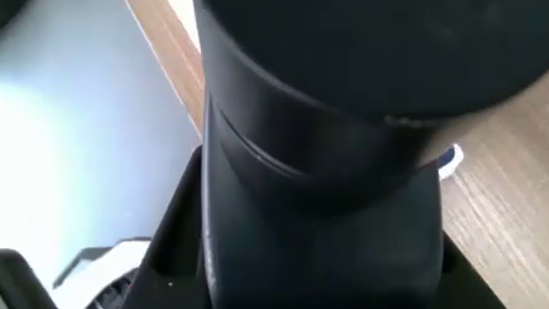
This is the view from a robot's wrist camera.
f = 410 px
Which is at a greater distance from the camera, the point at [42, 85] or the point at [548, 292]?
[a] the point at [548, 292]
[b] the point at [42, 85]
b
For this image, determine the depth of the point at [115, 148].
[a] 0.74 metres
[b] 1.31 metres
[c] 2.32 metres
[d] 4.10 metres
b
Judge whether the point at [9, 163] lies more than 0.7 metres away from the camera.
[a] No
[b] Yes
b
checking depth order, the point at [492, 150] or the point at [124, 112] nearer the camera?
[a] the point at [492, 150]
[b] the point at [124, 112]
a
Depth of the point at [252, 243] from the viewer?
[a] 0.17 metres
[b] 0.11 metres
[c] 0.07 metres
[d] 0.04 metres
c
